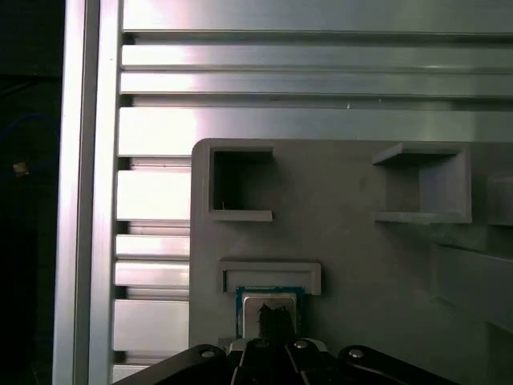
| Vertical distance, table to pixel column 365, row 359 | 9.1 cm |
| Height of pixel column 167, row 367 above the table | 9.9 cm |
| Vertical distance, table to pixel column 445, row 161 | 3.5 cm |
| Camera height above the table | 19.5 cm |
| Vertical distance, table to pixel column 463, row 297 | 3.3 cm |
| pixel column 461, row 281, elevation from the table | 3.2 cm |
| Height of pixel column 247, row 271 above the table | 1.6 cm |
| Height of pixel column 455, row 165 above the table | 4.2 cm |
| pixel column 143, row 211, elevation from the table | 0.0 cm |
